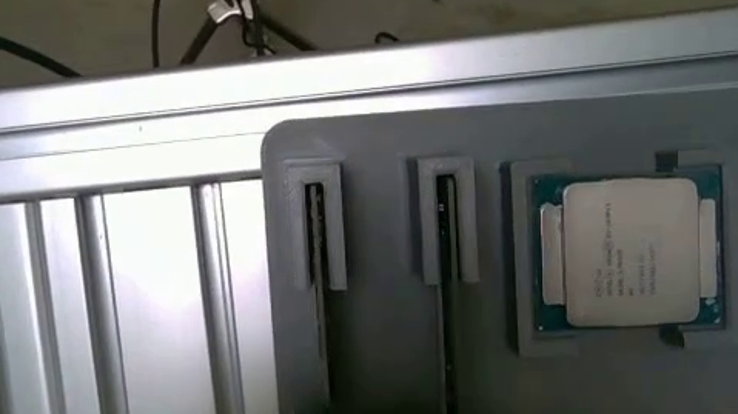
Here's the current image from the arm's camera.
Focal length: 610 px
**Question:** To grasp the processor chip, what opening width is needed?
1) 7 cm
2) 4 cm
3) 24 cm
4) 13 cm
**Answer:** 2

**Question:** Report the depth value at the processor chip.
1) 36 cm
2) 17 cm
3) 74 cm
4) 153 cm
**Answer:** 2

